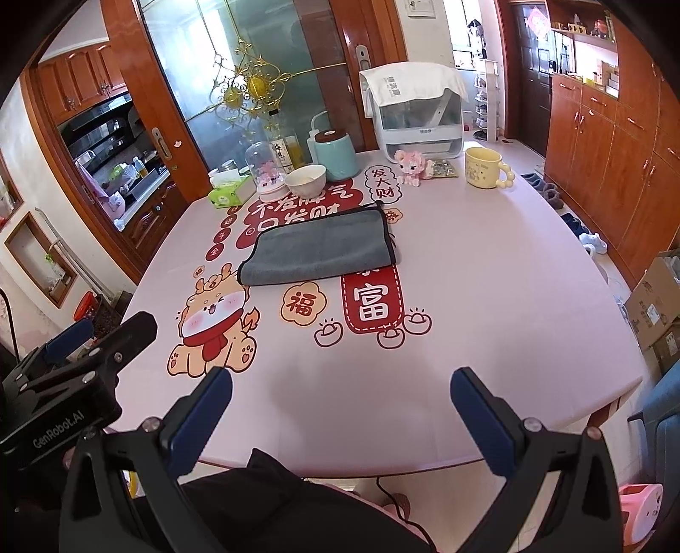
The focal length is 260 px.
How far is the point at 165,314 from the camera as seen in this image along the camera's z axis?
0.50 meters

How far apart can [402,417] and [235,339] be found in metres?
0.30

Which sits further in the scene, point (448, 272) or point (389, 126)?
point (389, 126)

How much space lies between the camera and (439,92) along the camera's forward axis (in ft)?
1.56

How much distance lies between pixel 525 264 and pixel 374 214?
1.039 ft

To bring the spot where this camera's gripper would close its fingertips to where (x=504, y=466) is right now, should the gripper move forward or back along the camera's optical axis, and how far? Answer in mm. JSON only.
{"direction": "back", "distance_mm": 70}

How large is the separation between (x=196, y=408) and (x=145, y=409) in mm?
464

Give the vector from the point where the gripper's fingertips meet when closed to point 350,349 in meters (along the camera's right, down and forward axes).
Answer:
(0.012, 0.044, 0.233)

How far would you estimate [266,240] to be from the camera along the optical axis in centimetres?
55.4

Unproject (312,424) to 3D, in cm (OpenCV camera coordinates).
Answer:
(-3.7, 17.1, 30.5)

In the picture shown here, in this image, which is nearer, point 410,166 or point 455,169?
point 410,166

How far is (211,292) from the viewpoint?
50.8cm

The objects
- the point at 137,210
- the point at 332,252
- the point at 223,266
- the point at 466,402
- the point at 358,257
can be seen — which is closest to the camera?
the point at 466,402

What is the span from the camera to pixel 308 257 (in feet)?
1.58

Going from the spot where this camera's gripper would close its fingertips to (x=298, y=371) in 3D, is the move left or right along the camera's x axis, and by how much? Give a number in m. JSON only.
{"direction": "left", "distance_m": 0.061}

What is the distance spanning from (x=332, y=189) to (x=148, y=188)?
1625mm

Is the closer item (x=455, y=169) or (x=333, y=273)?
(x=333, y=273)

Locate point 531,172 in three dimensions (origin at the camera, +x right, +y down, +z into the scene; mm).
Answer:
(1829, -1155, 1803)

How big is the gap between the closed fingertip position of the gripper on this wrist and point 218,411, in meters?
0.07

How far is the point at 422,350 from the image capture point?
0.34 metres

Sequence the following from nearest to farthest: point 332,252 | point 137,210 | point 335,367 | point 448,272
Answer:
point 335,367 → point 448,272 → point 332,252 → point 137,210

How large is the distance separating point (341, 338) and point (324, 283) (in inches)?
4.48

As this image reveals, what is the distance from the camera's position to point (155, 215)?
1435 mm

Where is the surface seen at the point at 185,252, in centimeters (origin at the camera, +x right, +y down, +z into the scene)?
(-45.2, -11.5, 65.0)

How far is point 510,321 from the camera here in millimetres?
325

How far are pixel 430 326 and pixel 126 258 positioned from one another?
1591 mm

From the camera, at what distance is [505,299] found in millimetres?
349
